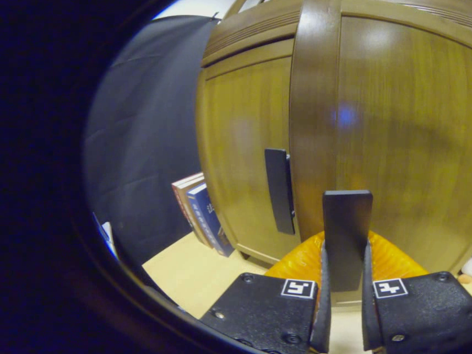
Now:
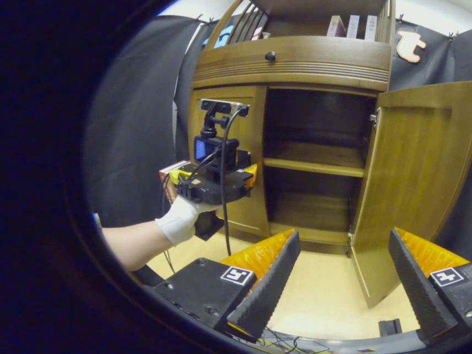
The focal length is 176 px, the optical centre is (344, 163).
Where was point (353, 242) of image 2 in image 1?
hidden
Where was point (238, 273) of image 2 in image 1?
on the gripper
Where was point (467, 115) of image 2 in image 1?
moved
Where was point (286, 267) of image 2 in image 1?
on the gripper
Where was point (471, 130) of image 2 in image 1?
moved
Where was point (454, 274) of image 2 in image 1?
on the gripper
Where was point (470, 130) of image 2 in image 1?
moved
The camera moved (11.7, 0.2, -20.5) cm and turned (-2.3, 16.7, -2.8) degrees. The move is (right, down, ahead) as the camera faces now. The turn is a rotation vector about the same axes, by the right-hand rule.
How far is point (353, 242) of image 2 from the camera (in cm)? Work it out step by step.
In image 1: hidden, so can't triangulate
Depth ≈ 52.4 cm
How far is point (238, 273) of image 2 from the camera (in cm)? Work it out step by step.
In image 1: it moves with the camera, so can't triangulate
Depth ≈ 6.4 cm
